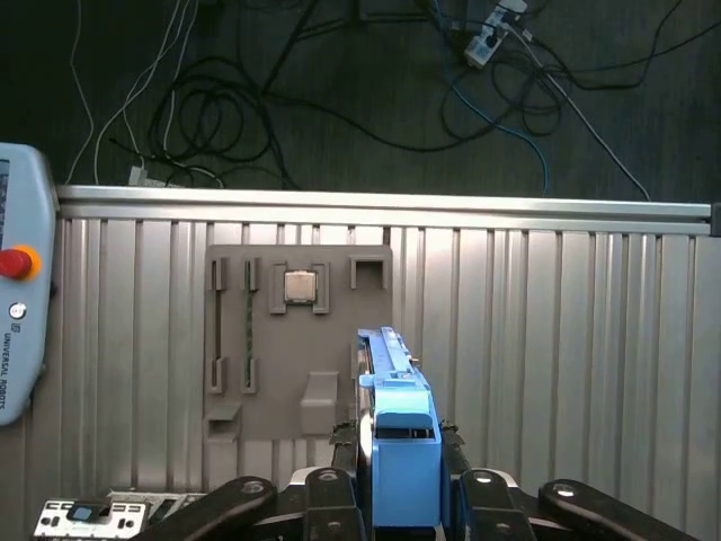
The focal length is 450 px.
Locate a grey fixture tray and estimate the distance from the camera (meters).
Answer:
(339, 310), 0.497 meters

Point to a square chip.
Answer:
[299,285]

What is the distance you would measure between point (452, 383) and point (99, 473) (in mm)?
412

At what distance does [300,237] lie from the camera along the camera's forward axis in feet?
1.647

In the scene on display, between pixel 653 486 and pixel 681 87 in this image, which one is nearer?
pixel 653 486

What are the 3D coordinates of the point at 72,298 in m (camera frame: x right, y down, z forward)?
(-0.322, 0.025, 0.494)

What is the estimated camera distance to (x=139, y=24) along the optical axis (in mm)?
1322

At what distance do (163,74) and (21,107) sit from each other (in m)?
0.442

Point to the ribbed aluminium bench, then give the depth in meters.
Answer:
(563, 339), 0.512 meters

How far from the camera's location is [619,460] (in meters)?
0.514

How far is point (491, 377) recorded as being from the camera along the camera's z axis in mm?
510

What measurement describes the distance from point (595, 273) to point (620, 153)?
1.070 metres

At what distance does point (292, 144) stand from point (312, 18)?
1.247 feet

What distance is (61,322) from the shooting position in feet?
1.621

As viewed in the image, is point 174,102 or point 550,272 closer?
point 550,272

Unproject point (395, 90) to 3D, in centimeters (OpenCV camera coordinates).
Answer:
(10.7, -55.4, 132.9)

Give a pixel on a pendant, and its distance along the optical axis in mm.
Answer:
(23, 306), 458 mm

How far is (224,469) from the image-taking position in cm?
50.0

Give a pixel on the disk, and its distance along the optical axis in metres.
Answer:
(400, 418), 0.134 metres

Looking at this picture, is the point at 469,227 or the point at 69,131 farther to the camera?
the point at 69,131

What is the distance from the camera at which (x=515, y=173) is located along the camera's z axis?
135.0 centimetres

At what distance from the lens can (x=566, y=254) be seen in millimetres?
510
